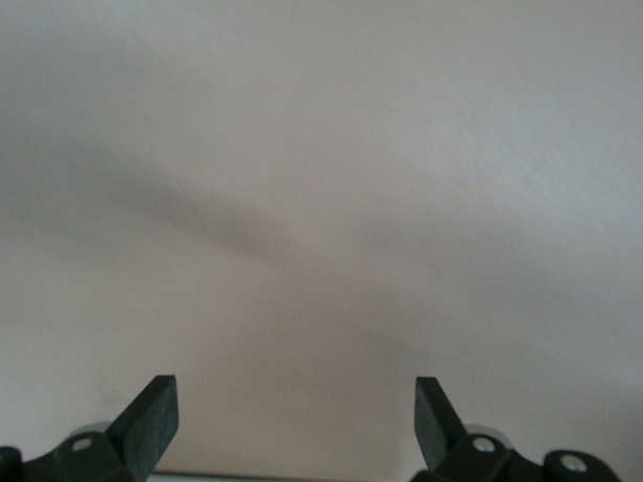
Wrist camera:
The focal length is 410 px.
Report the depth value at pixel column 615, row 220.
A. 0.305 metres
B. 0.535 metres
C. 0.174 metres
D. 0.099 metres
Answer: A.
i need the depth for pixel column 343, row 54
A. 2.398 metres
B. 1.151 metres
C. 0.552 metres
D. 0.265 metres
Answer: D.
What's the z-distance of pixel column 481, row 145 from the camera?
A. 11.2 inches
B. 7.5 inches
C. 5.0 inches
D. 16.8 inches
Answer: A.
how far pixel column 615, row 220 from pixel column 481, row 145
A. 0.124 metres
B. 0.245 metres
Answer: A.
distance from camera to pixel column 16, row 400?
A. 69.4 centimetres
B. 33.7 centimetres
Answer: B.
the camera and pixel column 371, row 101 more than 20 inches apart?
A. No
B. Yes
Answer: A.
